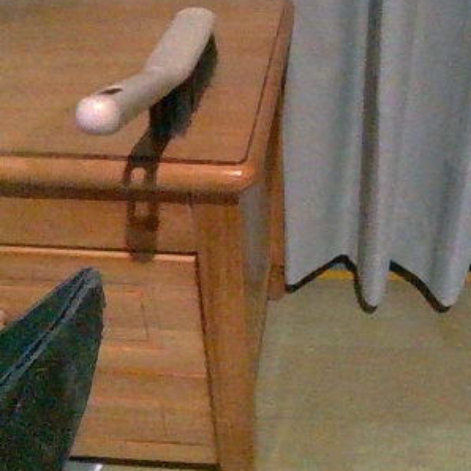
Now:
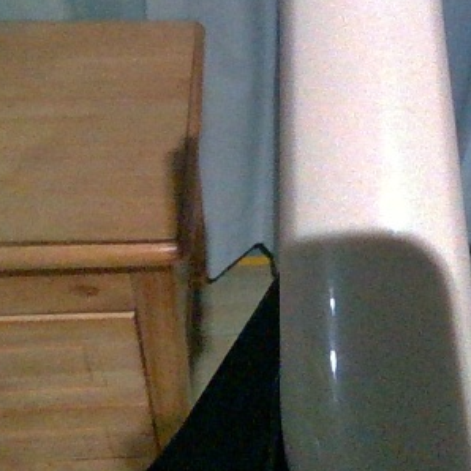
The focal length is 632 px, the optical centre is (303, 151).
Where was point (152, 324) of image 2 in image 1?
[213, 272]
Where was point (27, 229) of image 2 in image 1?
[91, 146]
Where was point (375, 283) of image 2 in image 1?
moved
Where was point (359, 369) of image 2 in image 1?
moved
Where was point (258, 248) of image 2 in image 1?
[340, 261]
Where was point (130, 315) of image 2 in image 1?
[191, 258]
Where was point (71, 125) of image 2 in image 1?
hidden
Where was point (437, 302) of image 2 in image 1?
on the gripper
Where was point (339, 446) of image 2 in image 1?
moved
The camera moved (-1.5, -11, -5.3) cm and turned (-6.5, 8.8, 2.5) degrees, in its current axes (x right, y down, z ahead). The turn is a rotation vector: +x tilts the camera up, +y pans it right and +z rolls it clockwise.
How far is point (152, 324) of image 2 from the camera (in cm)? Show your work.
Same point in image 1: (213, 272)
Lens distortion: small
With the camera's turn undone = (213, 272) rotated by (6.5, -8.8, -2.5) degrees = (117, 208)
Disparity in y = 208 - 324 = -116 px
Pixels from centre = 208 - 151 = 57 px
Depth = (focal length * move down - pixels from centre * move ahead) / disparity = (632 * (-11) - 57 * (-5.3)) / (-116) = (-6952 - (-302.1)) / (-116) = -6649.9 / (-116) = 57.3 cm
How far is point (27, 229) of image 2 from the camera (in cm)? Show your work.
Same point in image 1: (91, 146)
Lens distortion: small
With the camera's turn undone = (91, 146) rotated by (6.5, -8.8, -2.5) degrees = (-27, 83)
Disparity in y = 83 - 229 = -146 px
Pixels from centre = 83 - 151 = -68 px
Depth = (focal length * move down - pixels from centre * move ahead) / disparity = (632 * (-11) - (-68) * (-5.3)) / (-146) = (-6952 - 360.4) / (-146) = -7312.4 / (-146) = 50.1 cm
